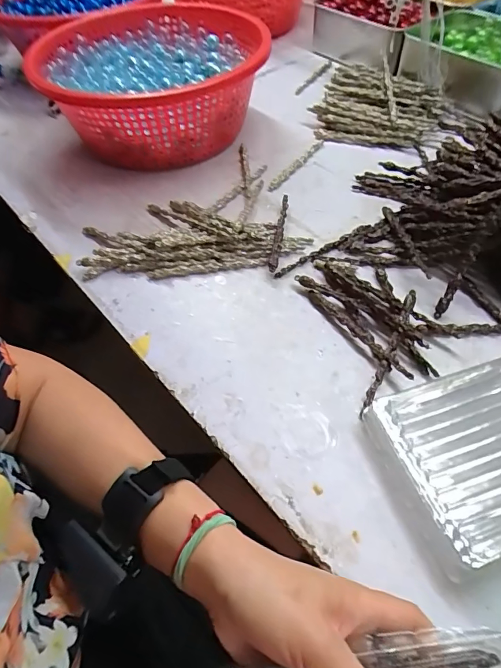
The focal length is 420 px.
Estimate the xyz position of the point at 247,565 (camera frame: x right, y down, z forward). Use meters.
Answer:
(-0.002, 0.141, 0.256)

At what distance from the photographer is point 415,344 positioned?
16.69 inches

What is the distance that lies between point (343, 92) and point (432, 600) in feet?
2.322

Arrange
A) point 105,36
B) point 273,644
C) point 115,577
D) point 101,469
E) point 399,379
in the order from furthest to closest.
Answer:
point 105,36 → point 399,379 → point 101,469 → point 115,577 → point 273,644

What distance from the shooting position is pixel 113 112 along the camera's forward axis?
1.800 feet

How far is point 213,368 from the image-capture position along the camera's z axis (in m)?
0.431

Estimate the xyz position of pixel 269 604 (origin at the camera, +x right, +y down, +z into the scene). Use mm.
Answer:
(11, 153, 239)

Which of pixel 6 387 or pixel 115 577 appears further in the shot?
pixel 6 387

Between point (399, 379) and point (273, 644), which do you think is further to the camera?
point (399, 379)

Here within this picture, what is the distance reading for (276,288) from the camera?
49.9 centimetres

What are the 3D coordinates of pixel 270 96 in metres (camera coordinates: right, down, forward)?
(0.038, -0.452, 0.784)

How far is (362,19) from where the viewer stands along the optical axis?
2.551ft

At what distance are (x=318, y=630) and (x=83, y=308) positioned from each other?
105.7cm

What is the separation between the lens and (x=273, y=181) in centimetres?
61.7

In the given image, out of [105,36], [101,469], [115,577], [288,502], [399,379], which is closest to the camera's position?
[115,577]

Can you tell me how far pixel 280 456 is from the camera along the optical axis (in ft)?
1.231

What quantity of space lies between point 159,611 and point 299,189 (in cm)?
55.3

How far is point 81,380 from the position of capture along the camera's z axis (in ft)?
1.204

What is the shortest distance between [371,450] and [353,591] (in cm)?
13.2

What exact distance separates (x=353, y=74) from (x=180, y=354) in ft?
1.870

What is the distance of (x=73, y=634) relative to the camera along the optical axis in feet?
0.901

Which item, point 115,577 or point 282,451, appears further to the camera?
point 282,451

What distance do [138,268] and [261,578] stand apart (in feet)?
1.252
